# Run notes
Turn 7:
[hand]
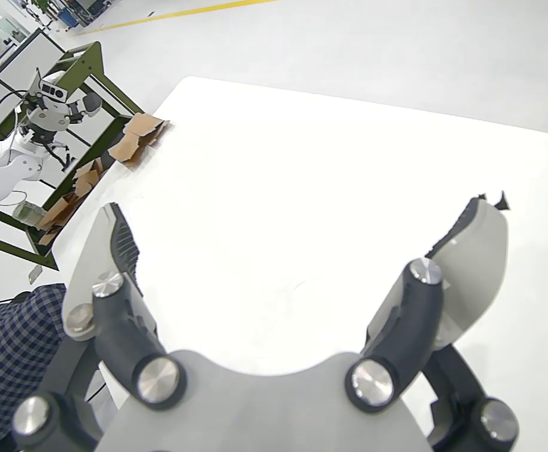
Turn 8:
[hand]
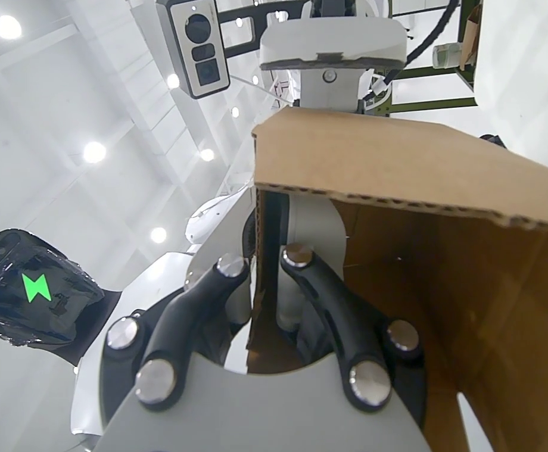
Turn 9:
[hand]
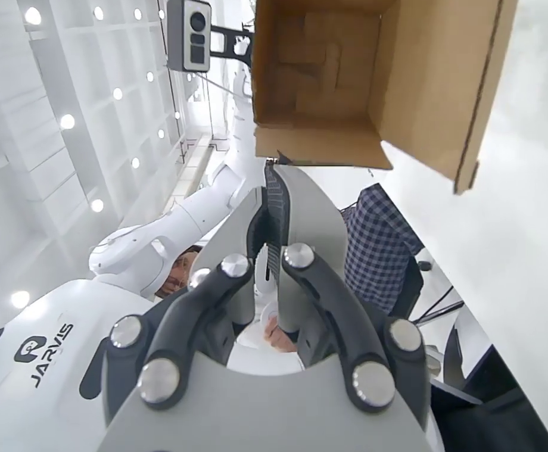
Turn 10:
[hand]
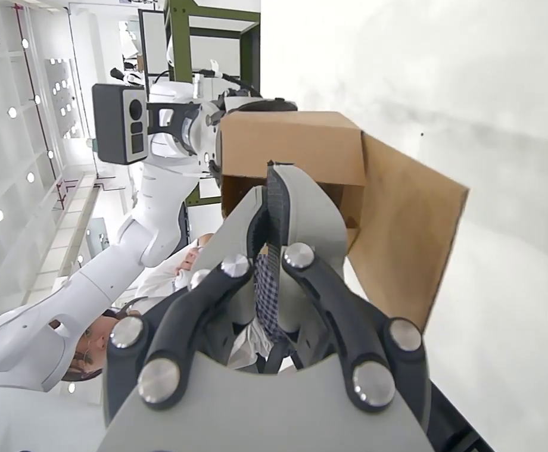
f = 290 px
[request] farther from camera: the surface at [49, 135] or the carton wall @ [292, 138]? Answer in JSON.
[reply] {"answer": "surface at [49, 135]"}
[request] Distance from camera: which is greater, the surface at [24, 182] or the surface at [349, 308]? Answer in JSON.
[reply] {"answer": "surface at [24, 182]"}
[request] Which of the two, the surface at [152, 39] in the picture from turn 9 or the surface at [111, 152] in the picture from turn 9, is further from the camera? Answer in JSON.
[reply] {"answer": "surface at [152, 39] in the picture from turn 9"}
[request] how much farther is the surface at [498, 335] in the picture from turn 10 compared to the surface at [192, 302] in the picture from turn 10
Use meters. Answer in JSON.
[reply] {"answer_m": 0.183}
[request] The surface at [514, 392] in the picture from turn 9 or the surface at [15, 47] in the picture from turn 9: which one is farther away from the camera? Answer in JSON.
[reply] {"answer": "surface at [15, 47] in the picture from turn 9"}
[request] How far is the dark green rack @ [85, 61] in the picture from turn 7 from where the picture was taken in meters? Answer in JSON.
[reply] {"answer_m": 0.795}
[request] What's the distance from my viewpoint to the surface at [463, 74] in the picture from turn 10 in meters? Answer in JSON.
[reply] {"answer_m": 0.225}
